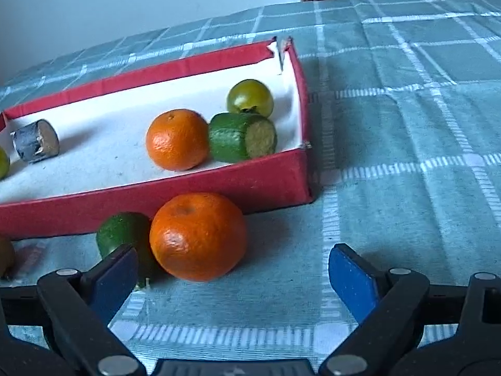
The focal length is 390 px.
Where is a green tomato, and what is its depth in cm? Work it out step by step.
Location: (247, 96)
Opposite edges: (228, 93), (273, 100)
Apparent size = sqrt((273 - 228)^2 + (100 - 93)^2) = 46 px
Real size: about 3.2 cm
Distance from the camera = focal length * real size / apparent size = 390 * 3.2 / 46 = 27.1 cm
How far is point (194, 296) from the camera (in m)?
0.17
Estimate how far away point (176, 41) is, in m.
0.57
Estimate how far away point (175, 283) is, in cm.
17.6
